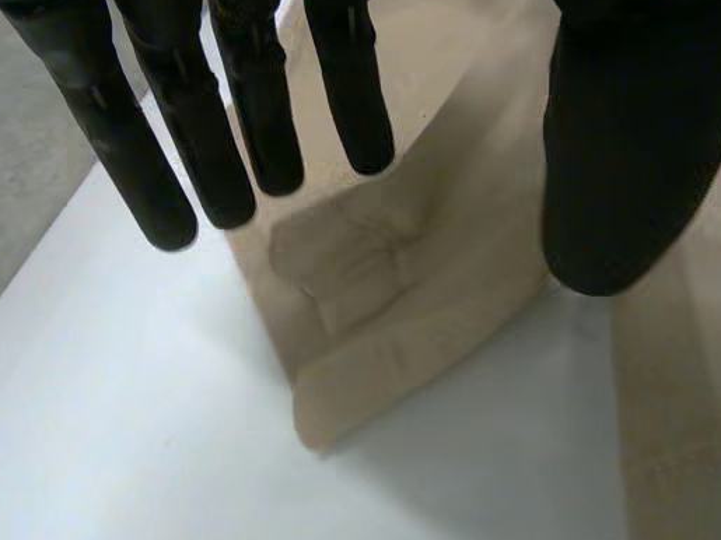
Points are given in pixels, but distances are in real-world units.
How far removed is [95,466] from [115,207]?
237mm

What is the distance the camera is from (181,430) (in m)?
0.310

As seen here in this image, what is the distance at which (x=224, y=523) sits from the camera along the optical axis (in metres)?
0.267

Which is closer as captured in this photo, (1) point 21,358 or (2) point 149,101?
(1) point 21,358

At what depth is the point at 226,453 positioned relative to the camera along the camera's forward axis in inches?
11.40

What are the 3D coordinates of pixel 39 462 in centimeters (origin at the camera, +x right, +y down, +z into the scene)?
(-20.8, 12.5, 34.3)

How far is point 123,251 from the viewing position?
0.432 meters

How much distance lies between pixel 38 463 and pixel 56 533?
5.7cm

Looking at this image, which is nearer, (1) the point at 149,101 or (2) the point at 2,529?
(2) the point at 2,529

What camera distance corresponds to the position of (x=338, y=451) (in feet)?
0.876

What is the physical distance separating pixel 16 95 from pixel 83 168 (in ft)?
0.274

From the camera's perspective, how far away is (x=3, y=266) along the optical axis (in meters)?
0.494

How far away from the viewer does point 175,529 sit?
27.6cm

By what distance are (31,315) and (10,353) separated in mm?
34

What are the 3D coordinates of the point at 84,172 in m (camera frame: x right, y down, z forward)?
(-0.272, -0.096, 0.530)

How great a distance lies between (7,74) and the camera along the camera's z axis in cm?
47.6

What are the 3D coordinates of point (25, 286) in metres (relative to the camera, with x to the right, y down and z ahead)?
(-0.295, 0.014, 0.470)

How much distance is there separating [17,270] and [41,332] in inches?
4.60

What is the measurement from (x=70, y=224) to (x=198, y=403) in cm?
27.2

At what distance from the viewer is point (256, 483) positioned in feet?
0.896
